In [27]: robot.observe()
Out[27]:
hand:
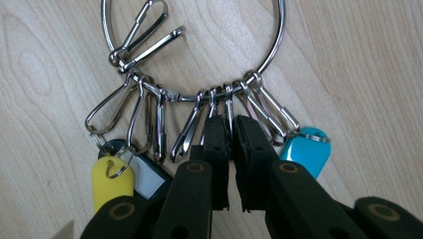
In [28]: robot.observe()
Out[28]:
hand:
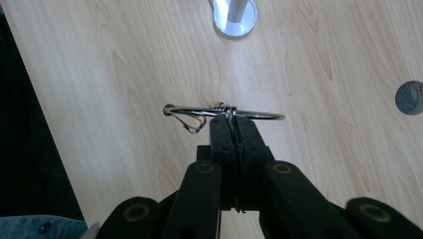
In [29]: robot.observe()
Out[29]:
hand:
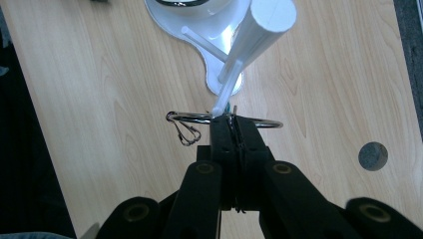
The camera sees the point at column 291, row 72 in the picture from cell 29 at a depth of 13.6 inches.
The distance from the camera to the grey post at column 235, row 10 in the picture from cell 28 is 10.2 inches.
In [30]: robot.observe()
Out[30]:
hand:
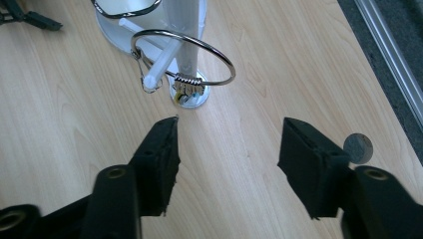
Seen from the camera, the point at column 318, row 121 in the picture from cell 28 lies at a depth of 12.4 inches.
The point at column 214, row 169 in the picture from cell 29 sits 2.8 inches from the camera.
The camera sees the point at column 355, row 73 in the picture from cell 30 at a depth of 14.1 inches.
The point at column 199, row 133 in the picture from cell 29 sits 13.4 inches from the camera.
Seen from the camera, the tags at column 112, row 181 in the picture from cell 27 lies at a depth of 4.2 inches.
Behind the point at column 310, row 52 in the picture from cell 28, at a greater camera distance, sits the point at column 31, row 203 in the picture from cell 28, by 1.9 inches.
